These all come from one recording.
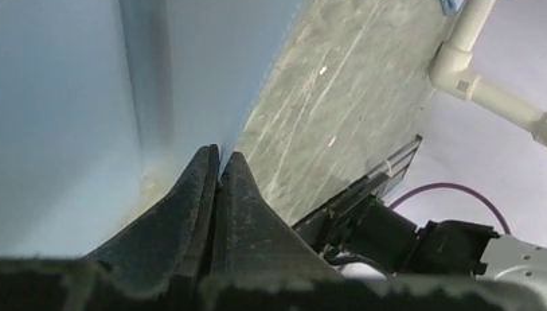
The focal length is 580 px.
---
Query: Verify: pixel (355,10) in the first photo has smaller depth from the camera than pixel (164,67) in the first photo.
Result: No.
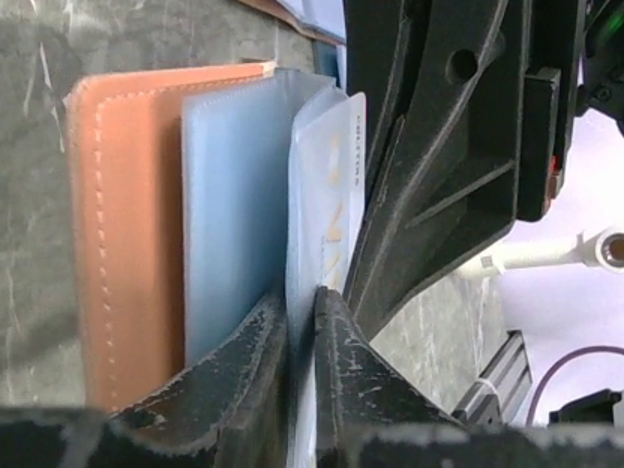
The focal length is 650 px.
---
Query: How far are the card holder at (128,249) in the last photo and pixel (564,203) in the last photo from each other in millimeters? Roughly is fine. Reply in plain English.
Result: Measured point to point, the card holder at (128,249) in the last photo and pixel (564,203) in the last photo are 754 mm apart.
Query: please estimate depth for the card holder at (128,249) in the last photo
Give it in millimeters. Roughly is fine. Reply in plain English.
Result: The range from the camera to the card holder at (128,249) in the last photo is 107 mm.
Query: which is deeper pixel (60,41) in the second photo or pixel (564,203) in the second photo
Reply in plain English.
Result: Between pixel (60,41) in the second photo and pixel (564,203) in the second photo, the more distant from the lens is pixel (564,203) in the second photo.
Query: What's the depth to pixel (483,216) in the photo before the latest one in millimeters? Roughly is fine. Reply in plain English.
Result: The scene depth at pixel (483,216) in the photo before the latest one is 862 mm.
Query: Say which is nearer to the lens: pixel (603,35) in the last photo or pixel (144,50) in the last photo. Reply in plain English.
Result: The nearer to the camera, of pixel (603,35) in the last photo and pixel (144,50) in the last photo, is pixel (603,35) in the last photo.
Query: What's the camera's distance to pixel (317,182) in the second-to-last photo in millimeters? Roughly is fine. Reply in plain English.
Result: Looking through the camera, pixel (317,182) in the second-to-last photo is about 450 mm away.
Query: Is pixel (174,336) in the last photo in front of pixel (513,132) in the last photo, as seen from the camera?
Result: Yes.
